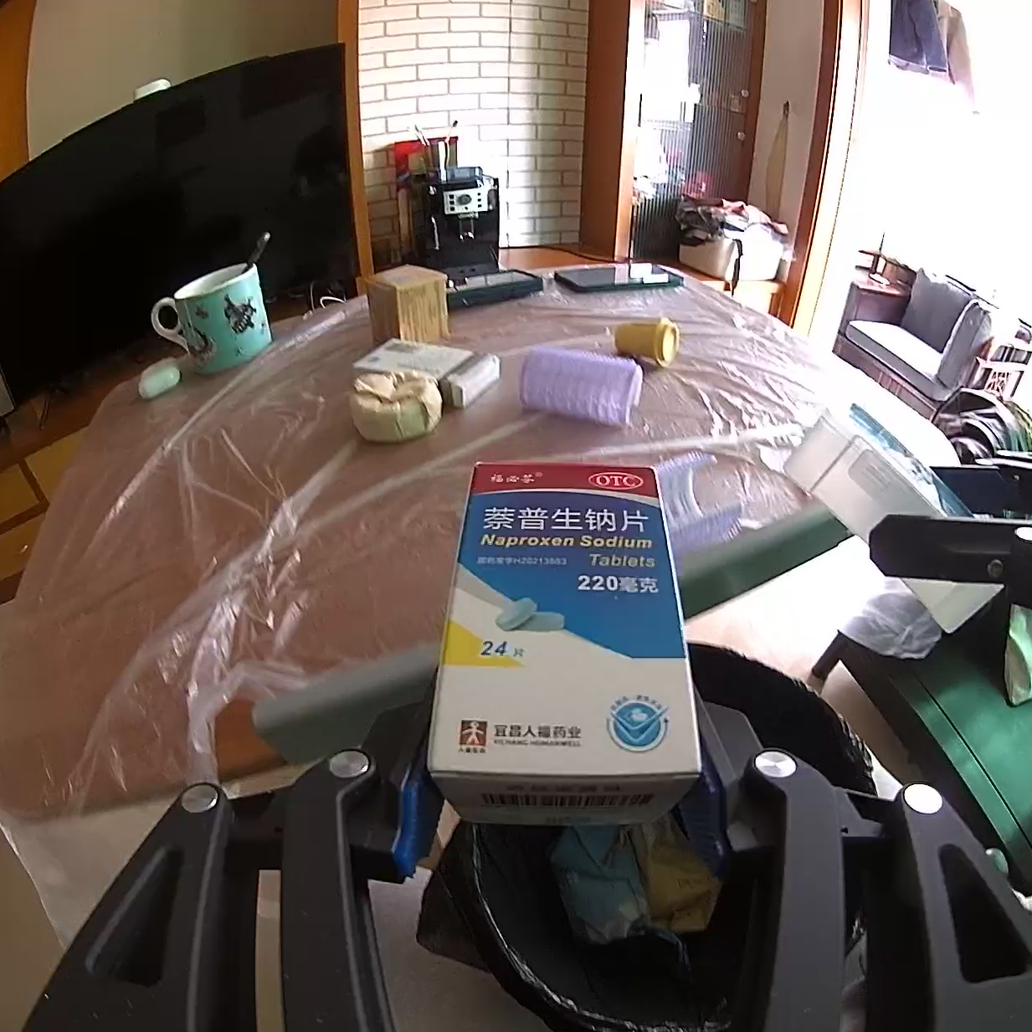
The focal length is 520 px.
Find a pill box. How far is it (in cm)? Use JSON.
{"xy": [565, 693], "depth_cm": 8.5}
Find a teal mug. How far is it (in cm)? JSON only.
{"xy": [221, 326], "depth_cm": 34.5}
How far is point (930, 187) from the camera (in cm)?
174.2
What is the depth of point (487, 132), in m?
1.332
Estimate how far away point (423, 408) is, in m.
0.287
